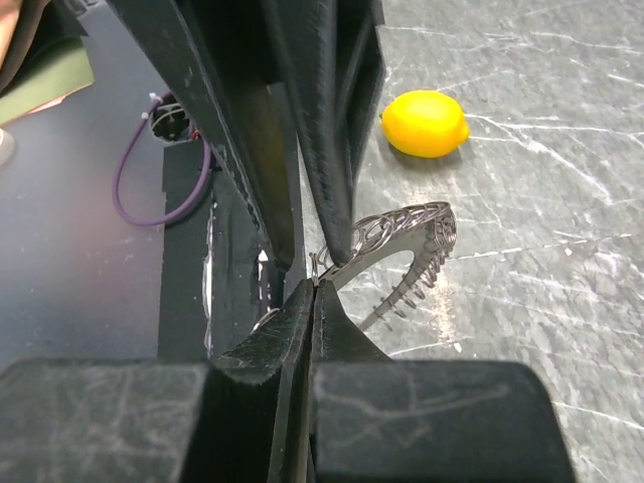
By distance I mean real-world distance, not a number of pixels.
* **Euclidean the spot at (358, 203)–the spot at (367, 162):** 52mm
* **measured distance the spot at (83, 232) to the spot at (519, 233):** 483mm
* **the spot at (358, 203) depth (from camera):** 428mm
